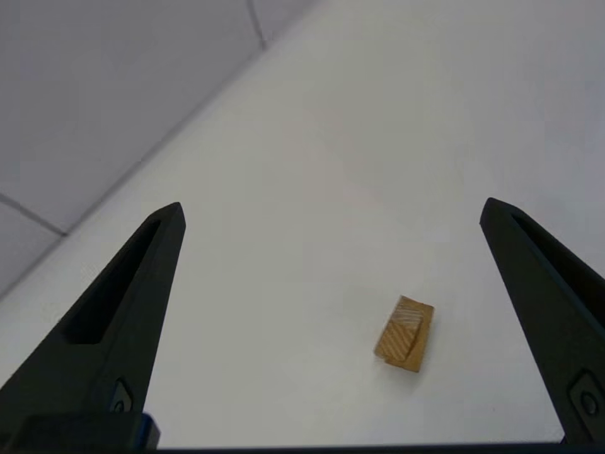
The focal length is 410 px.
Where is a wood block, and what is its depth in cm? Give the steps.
Pixel: (404, 336)
Edges: (395, 365), (416, 301)
Span in pixels = √((416 - 395)² + (365 - 301)²) = 67 px
Actual span ≈ 6.0 cm
Distance = focal length · actual span / span in pixels = 410 · 6.0 / 67 = 36.7 cm
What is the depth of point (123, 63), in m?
0.495
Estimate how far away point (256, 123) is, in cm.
55.8
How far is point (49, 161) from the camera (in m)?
0.485
